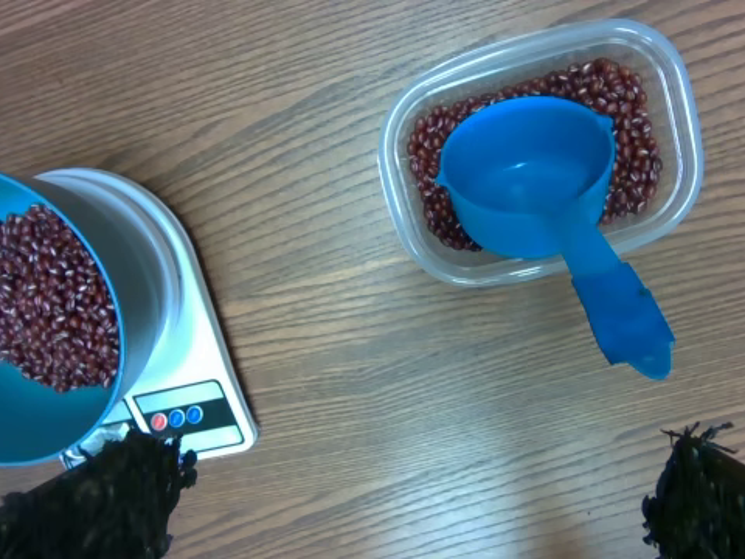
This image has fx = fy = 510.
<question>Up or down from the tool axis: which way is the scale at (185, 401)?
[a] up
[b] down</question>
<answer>b</answer>
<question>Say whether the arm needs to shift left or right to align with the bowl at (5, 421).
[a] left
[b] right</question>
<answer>a</answer>
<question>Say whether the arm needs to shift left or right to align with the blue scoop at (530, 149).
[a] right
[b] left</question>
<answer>a</answer>
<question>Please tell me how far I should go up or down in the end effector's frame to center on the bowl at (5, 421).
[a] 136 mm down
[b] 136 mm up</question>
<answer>a</answer>
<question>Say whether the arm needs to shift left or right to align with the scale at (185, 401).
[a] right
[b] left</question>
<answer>b</answer>
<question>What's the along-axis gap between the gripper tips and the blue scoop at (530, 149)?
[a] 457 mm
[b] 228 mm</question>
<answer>b</answer>
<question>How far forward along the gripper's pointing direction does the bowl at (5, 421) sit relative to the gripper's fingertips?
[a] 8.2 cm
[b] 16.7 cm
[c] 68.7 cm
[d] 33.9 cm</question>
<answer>b</answer>
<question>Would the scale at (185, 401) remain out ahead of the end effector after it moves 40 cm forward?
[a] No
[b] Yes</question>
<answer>a</answer>
